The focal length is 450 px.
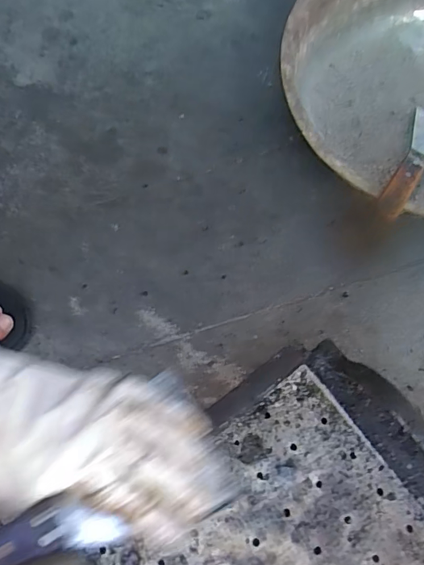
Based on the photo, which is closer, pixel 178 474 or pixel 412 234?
pixel 178 474

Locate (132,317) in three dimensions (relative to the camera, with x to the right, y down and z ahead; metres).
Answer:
(-0.101, 0.045, 0.574)

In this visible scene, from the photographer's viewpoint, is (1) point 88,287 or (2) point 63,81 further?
(2) point 63,81

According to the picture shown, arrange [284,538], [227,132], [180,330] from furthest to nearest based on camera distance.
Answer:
1. [227,132]
2. [180,330]
3. [284,538]

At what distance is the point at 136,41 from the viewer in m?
0.675

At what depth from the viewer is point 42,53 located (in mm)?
671

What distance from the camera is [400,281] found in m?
0.571

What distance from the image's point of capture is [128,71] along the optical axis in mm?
661

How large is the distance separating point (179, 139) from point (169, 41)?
0.540 ft

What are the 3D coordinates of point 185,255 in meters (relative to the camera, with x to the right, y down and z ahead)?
(-0.034, -0.035, 0.588)

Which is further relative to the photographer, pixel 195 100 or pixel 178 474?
pixel 195 100

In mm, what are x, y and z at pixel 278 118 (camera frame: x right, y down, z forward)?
(95, -232, 631)

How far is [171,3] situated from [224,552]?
736 millimetres

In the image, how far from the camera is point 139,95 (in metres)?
0.655

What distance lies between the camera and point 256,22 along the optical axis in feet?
2.190

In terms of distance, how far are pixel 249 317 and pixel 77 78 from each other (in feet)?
1.423

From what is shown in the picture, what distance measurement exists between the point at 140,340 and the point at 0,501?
0.953 feet

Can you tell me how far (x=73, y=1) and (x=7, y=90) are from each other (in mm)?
174

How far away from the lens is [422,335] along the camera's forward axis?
1.808 ft

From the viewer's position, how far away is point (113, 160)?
0.631 m

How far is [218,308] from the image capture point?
0.574 meters

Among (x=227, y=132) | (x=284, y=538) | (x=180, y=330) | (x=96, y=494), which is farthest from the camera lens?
(x=227, y=132)

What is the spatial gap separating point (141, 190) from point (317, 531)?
1.509ft
